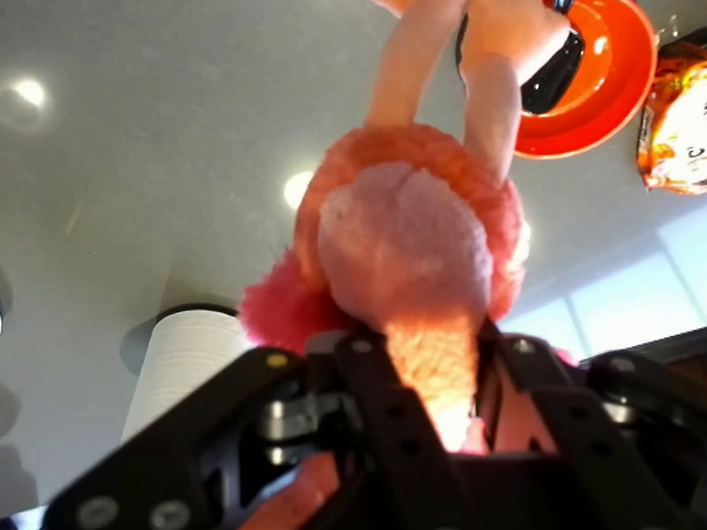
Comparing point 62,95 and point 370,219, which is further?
point 62,95

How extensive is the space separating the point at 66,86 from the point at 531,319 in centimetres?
60.2

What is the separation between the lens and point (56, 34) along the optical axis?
19.44 inches

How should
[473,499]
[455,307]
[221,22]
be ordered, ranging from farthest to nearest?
[221,22] → [455,307] → [473,499]

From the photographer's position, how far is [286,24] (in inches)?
19.55

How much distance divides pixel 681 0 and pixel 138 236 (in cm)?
56.6

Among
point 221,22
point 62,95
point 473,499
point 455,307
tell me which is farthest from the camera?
point 62,95

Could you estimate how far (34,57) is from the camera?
1.666 feet

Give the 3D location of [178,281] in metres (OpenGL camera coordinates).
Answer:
(-0.217, -0.020, -0.716)

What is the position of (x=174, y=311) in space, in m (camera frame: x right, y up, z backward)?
(-0.236, -0.061, -0.756)

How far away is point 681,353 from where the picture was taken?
244.2 centimetres

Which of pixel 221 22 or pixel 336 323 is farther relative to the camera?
pixel 221 22

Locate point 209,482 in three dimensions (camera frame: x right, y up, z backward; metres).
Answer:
(-0.023, -0.035, -0.093)

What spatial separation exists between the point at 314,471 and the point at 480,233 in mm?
73

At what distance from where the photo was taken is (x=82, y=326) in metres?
0.774

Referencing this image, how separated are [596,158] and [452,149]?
49.0 centimetres

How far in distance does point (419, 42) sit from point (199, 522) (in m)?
0.151

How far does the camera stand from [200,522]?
0.272 feet

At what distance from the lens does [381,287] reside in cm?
14.7

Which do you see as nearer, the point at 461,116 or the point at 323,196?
the point at 323,196

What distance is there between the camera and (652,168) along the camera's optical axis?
573 millimetres

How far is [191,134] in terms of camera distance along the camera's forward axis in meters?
0.569

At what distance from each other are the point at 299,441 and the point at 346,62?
1.498 ft
